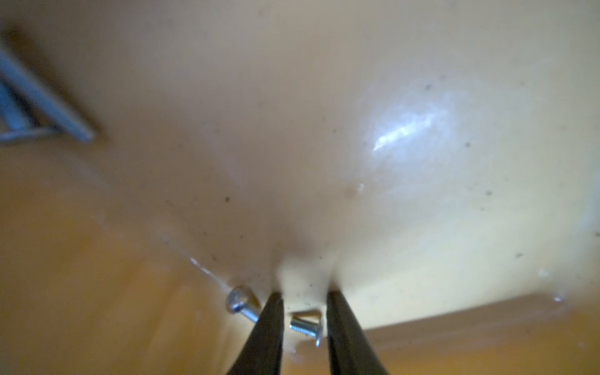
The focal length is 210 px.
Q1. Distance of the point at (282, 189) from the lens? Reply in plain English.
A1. From where the picture was taken, the point at (282, 189) is about 0.060 m away.

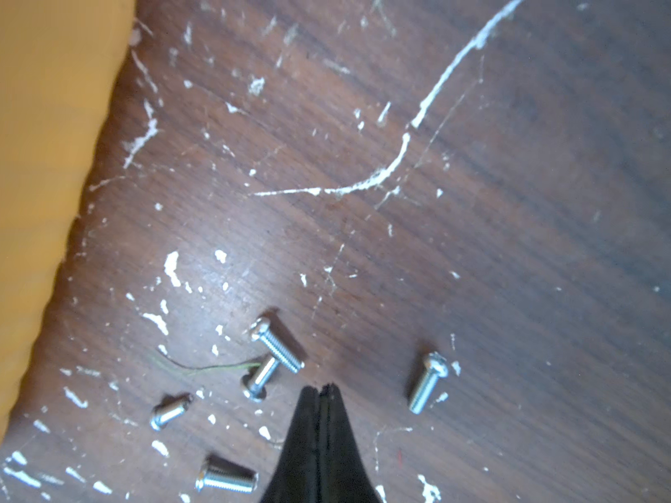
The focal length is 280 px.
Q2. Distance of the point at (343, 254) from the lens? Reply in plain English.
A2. From where the picture was taken, the point at (343, 254) is about 0.101 m away.

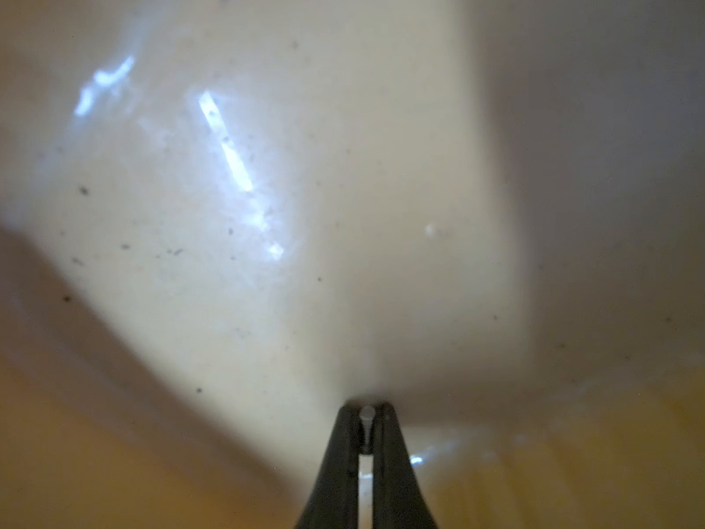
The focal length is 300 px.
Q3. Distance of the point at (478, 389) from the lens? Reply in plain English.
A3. From where the picture was taken, the point at (478, 389) is about 0.089 m away.

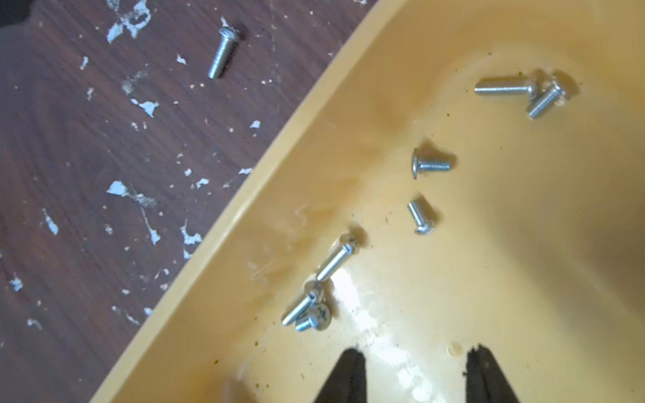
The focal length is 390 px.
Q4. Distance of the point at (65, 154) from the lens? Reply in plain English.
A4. From where the picture was taken, the point at (65, 154) is about 0.240 m away.

